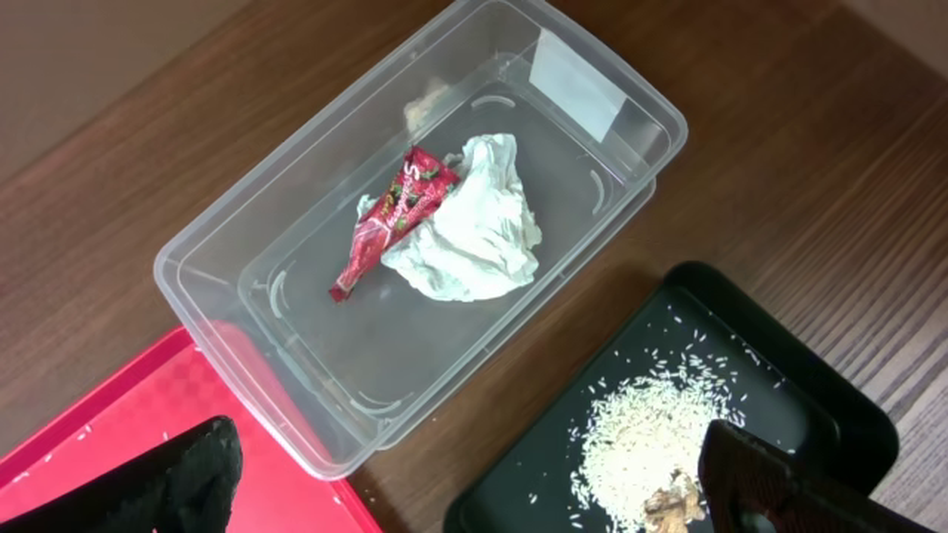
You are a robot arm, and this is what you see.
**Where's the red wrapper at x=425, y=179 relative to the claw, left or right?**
left

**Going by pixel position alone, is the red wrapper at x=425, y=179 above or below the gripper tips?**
above

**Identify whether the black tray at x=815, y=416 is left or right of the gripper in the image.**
right

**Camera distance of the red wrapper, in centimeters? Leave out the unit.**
37.8

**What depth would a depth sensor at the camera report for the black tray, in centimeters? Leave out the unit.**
36.1

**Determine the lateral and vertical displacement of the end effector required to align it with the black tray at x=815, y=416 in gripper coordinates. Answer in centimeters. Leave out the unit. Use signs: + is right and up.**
(26.1, -18.3)

